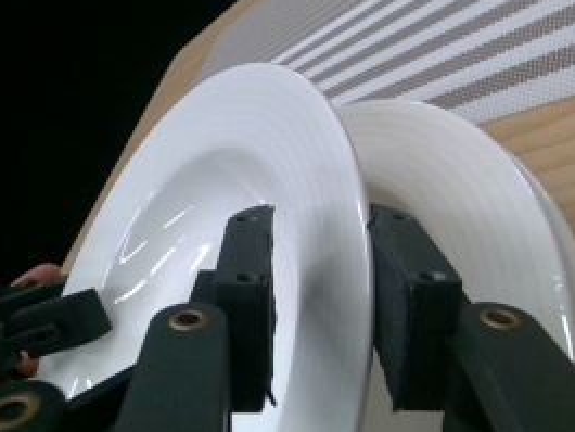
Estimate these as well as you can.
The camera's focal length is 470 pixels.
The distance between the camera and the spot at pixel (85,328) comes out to 21.0 centimetres.
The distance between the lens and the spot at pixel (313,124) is 12.3 centimetres.
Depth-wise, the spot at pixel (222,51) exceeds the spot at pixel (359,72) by 26.8 centimetres.
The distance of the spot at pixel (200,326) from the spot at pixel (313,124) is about 6.9 centimetres.
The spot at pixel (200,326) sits 7.1 centimetres from the camera.
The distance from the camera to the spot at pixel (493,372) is 6.1 centimetres.
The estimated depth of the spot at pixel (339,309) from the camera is 9.1 centimetres.
